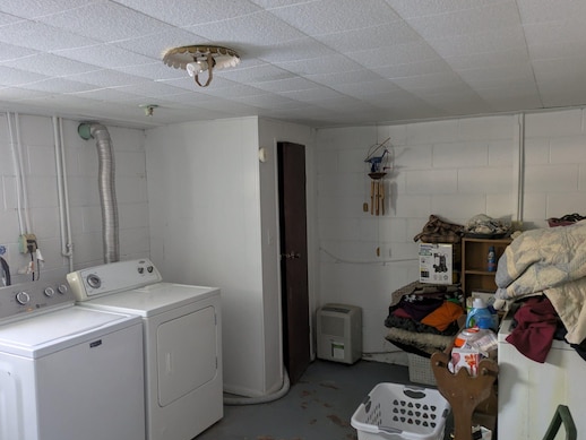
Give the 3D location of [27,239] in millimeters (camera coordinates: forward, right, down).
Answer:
(2978, -1636, 119)

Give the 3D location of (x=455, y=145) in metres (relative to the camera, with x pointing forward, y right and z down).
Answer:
(4.00, 1.29, -0.59)

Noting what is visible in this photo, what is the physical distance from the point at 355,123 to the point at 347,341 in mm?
1842

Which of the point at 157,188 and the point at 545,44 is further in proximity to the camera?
the point at 157,188

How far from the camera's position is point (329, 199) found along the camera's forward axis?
451cm

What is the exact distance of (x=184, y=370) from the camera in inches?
117

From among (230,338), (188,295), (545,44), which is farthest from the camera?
(230,338)

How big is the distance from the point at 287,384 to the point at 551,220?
2271 millimetres

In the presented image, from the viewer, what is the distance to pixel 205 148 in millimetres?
3680

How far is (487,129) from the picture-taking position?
3.89 metres

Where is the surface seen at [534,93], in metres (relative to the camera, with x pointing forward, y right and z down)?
(2.96, 1.41, -0.74)

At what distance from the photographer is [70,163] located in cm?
332

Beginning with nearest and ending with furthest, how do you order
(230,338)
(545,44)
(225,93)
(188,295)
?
(545,44)
(225,93)
(188,295)
(230,338)

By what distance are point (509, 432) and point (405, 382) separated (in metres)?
1.76

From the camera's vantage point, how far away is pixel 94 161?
3.50 m

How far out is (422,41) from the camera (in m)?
1.79

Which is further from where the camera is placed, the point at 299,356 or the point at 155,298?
the point at 299,356

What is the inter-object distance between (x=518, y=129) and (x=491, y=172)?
1.19 ft

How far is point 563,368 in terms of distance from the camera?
2.08 metres

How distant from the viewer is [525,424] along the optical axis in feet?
7.12

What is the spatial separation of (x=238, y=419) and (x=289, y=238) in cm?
137

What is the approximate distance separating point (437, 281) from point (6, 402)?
116 inches

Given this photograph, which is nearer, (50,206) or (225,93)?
(225,93)
